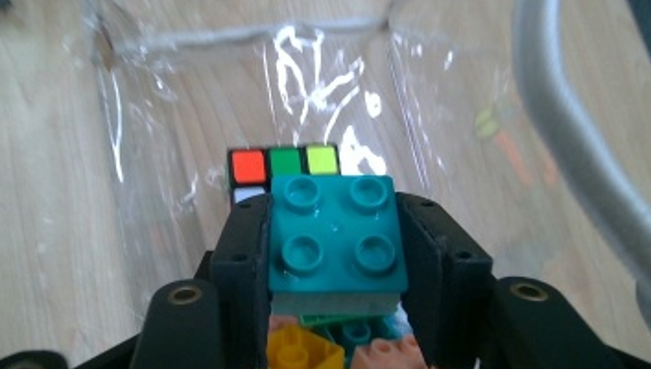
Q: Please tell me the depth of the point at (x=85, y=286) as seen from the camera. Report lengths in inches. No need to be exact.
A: About 8 inches
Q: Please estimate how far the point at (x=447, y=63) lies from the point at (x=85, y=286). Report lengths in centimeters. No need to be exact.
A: About 28 centimeters
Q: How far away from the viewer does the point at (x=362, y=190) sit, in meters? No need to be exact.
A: About 0.10 meters
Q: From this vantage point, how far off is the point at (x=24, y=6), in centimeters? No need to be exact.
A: About 23 centimeters
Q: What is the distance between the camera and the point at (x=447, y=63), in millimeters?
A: About 305 millimeters
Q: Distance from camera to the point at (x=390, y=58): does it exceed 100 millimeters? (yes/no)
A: Yes
